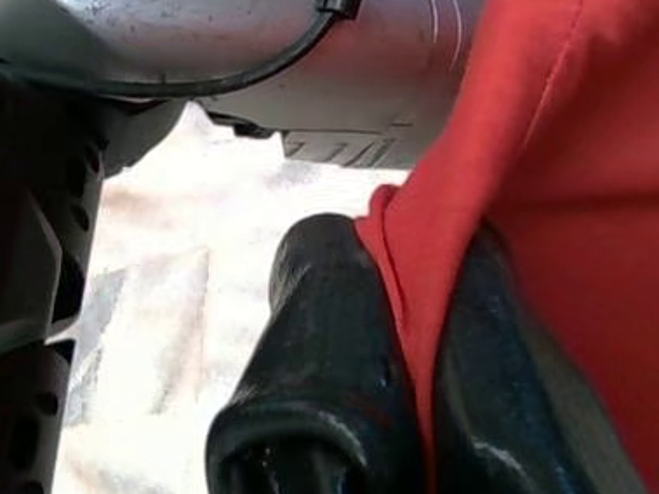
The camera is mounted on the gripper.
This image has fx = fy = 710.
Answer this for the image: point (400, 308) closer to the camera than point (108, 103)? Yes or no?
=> Yes.
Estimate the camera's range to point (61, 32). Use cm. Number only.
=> 19.7
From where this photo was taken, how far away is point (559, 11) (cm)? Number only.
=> 7.7
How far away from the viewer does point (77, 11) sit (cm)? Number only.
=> 19.3
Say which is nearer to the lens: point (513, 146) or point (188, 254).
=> point (513, 146)
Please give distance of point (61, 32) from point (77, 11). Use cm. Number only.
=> 0.8
